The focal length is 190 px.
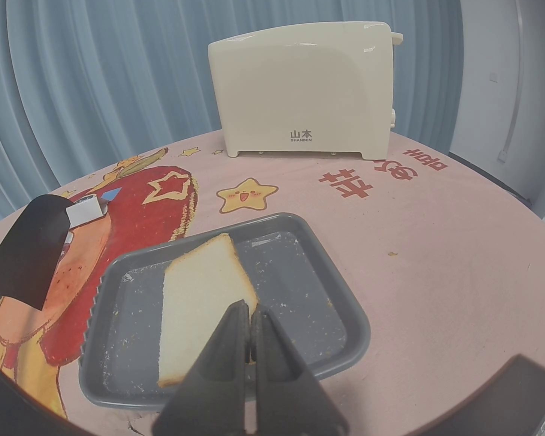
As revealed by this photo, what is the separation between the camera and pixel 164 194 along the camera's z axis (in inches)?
8.48

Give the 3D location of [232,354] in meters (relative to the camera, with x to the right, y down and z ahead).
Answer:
(-0.013, 0.048, 0.060)

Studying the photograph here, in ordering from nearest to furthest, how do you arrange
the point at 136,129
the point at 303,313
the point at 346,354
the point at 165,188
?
1. the point at 346,354
2. the point at 303,313
3. the point at 165,188
4. the point at 136,129

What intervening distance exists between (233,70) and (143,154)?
0.30 meters

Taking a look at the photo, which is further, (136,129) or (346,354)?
(136,129)

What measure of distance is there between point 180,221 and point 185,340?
117 millimetres

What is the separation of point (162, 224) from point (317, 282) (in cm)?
14.9

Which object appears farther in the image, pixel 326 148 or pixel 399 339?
pixel 326 148

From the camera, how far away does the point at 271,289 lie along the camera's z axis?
0.374 feet

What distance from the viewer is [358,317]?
88 mm

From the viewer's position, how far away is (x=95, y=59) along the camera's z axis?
1.421ft

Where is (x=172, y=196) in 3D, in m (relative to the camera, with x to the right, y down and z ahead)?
(-0.118, -0.025, 0.210)

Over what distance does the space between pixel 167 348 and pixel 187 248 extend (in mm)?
72

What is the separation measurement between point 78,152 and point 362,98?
1.11m

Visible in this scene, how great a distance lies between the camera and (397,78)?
3.226ft

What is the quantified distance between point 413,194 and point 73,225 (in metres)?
0.40

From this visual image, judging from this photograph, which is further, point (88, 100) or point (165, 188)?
point (88, 100)

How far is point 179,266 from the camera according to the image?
0.369ft

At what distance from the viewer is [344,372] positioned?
0.256 feet

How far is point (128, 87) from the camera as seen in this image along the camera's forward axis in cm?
57.1

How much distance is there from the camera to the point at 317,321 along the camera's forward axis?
9.7 cm

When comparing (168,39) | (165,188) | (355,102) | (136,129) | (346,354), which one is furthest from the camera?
(136,129)

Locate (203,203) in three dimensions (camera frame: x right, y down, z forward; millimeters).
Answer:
(-70, -14, 191)
